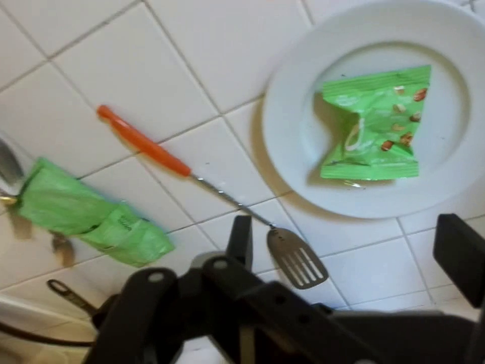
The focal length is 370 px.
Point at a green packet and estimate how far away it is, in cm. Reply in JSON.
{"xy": [378, 100], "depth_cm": 29.7}
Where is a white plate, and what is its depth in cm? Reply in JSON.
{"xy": [394, 34], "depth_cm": 27.8}
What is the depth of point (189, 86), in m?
0.336
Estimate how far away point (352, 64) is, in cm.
30.2
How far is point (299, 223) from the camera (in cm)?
43.6
